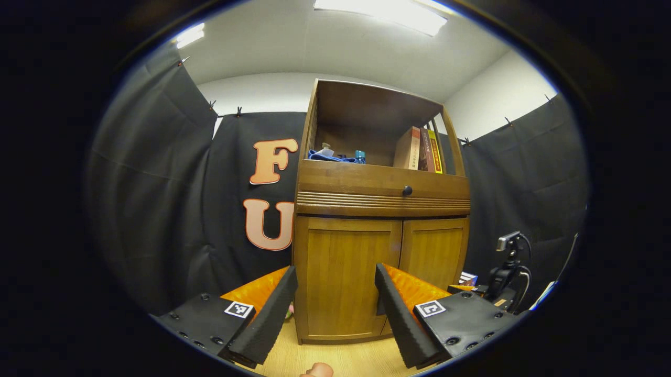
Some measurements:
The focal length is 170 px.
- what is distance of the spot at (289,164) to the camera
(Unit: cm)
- 88.4 cm
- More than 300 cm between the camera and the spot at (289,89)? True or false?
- false
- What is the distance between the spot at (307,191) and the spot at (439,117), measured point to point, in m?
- 0.851 m
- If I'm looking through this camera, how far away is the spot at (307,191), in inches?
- 15.5 in
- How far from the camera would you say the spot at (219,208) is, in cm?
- 78.0 cm
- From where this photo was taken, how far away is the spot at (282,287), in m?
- 0.103 m
